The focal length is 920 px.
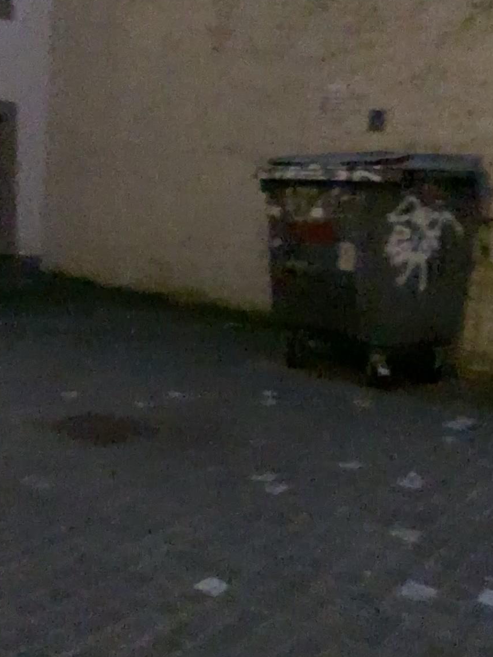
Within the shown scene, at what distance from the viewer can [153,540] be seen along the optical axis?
323 centimetres

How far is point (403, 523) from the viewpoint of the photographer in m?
3.35

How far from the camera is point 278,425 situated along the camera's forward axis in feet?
14.7

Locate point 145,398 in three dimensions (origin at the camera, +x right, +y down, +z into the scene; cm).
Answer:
(-54, 37, 490)

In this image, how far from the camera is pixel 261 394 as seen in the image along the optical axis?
4.97m

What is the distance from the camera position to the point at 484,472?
12.6 ft

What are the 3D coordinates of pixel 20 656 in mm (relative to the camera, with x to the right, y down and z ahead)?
(-616, 896, 2517)

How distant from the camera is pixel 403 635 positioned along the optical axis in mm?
2599

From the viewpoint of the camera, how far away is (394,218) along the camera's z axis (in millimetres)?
4892

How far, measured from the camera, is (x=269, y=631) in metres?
2.64

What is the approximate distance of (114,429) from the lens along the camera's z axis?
439 centimetres
